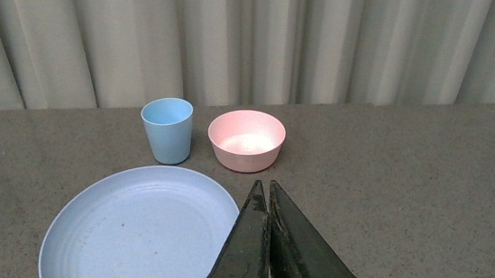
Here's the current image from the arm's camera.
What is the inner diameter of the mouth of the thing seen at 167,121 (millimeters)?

~72 mm.

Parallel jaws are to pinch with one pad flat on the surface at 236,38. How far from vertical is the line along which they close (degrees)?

~90 deg.

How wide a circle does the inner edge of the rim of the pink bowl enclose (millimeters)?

~114 mm.

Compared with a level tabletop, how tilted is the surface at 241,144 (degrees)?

~13 deg.

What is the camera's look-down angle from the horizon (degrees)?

~35 deg.

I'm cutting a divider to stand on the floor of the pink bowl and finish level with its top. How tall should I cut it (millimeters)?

~42 mm.

